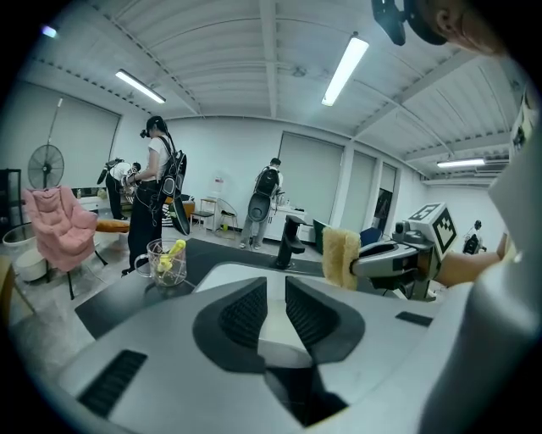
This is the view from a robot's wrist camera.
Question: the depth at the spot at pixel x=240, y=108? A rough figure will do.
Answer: ~2.4 metres

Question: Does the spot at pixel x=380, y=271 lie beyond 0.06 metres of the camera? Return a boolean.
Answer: True

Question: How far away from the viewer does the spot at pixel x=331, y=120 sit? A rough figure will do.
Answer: ~2.3 metres

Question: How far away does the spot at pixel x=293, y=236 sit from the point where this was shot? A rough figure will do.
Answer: ~0.4 metres

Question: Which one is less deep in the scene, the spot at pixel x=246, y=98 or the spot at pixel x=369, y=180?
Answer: The spot at pixel x=246, y=98

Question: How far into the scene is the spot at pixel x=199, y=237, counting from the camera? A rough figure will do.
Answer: ~2.2 metres

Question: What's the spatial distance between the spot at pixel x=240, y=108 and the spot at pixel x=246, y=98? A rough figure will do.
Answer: ~0.4 metres

